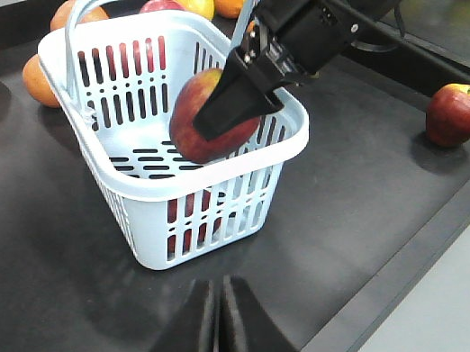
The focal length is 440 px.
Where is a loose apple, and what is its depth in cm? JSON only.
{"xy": [458, 112], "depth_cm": 56.0}
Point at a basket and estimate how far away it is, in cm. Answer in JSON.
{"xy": [238, 166], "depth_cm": 36.9}
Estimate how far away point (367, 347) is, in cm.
40.8
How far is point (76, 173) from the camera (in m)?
0.555
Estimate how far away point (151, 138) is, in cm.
60.3
